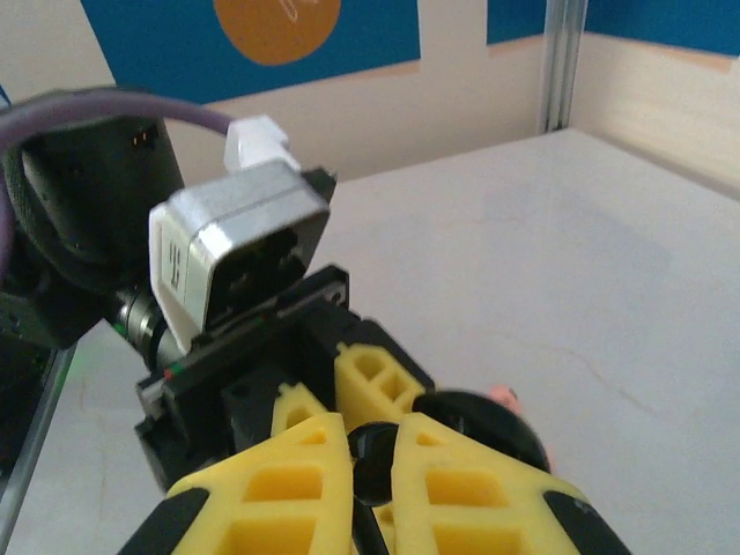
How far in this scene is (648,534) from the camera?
24.4 cm

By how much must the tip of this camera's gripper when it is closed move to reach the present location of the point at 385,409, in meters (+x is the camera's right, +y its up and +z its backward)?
(0.005, -0.011, -0.060)

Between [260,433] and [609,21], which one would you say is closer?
[260,433]

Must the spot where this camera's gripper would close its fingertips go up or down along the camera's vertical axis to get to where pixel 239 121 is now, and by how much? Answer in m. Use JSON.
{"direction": "up", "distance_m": 0.086}

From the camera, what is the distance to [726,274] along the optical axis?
402mm

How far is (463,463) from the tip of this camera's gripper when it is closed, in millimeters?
27

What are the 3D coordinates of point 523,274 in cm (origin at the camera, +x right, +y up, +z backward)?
(15.0, 0.3, -43.8)

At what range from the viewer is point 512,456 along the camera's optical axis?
122 mm

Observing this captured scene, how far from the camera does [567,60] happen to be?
0.71m

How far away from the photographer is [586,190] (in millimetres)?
555

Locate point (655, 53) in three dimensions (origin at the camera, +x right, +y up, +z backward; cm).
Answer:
(37.1, 28.9, -58.1)

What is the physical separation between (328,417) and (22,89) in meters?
0.66

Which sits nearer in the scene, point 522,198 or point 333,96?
point 522,198

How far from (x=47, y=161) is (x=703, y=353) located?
41.7 centimetres

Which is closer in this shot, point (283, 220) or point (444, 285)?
point (283, 220)

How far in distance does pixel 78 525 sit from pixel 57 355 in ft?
0.62

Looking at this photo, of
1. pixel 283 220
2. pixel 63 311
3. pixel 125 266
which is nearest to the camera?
pixel 283 220

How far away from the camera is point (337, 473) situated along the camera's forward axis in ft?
0.22

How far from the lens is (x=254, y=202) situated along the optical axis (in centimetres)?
11.8

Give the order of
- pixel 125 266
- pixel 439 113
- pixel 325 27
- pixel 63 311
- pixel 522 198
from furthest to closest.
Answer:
pixel 439 113, pixel 325 27, pixel 522 198, pixel 63 311, pixel 125 266

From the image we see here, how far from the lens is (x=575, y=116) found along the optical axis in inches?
29.56

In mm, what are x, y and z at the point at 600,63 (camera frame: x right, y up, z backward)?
(346, 319, -669)

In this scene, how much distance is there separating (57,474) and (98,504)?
0.163ft

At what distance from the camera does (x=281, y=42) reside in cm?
59.5

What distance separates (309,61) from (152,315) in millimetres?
533

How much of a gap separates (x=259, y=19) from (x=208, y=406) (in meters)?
0.57

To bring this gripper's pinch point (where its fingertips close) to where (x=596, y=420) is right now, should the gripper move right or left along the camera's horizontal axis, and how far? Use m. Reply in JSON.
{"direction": "right", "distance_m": 0.152}
